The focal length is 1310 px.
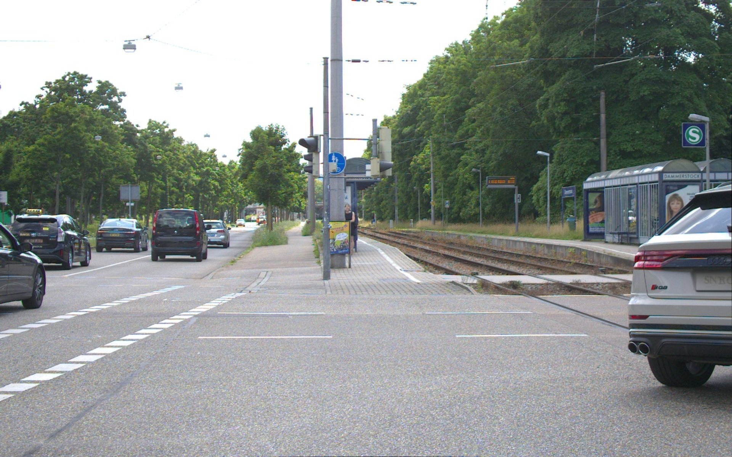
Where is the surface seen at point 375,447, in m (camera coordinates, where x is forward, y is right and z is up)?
(8.04, 0.07, -1.37)

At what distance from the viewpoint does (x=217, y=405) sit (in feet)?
32.4

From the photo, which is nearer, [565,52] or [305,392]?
[305,392]

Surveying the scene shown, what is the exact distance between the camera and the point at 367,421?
9.04m

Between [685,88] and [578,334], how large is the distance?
59.5 metres

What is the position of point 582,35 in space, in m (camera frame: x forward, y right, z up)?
(73.58, 12.35, 10.56)

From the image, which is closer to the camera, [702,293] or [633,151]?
[702,293]

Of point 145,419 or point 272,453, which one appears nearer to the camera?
point 272,453

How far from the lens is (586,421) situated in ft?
29.3

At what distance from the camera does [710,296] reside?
9.02 metres

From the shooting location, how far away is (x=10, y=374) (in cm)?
1168

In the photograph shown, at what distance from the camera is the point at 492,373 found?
1170cm

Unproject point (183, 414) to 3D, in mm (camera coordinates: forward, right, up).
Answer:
(9360, -1289, -1361)

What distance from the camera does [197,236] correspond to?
4442 cm

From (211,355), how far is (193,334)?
2.32 metres

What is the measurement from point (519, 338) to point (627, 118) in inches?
2408

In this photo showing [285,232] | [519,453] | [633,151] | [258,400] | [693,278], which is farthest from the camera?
[633,151]

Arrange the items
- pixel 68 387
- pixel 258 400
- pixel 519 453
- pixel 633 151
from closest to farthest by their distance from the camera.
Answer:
pixel 519 453 < pixel 258 400 < pixel 68 387 < pixel 633 151

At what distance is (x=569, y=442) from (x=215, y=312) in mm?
11156

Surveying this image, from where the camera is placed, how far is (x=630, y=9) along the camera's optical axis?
71771 mm

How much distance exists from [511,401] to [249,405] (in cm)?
199

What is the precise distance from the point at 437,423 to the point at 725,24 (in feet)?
231

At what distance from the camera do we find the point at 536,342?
14.4 metres
